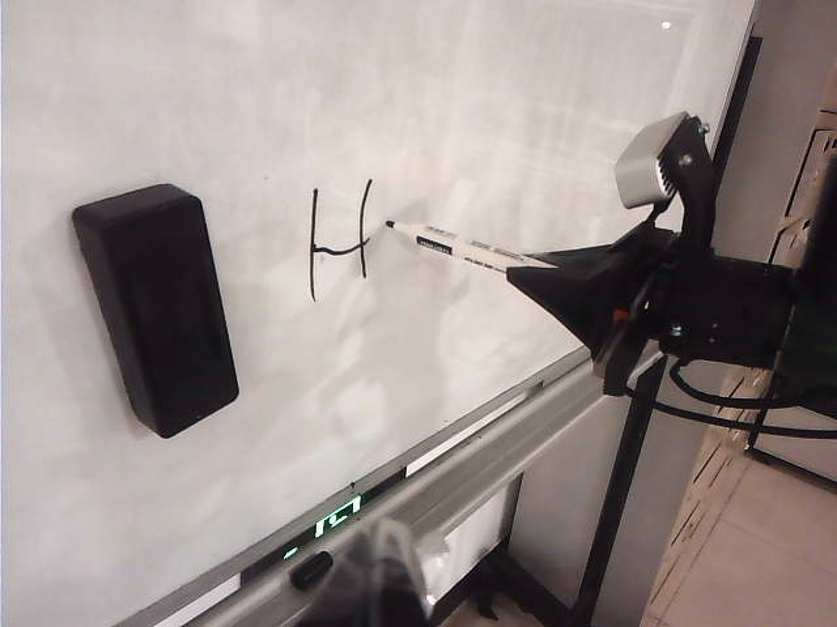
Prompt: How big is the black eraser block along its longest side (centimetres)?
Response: 12.8 cm

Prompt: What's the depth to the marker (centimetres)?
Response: 40.9 cm

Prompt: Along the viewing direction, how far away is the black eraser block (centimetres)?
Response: 28.2 cm

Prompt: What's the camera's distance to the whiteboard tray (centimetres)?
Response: 65.9 cm

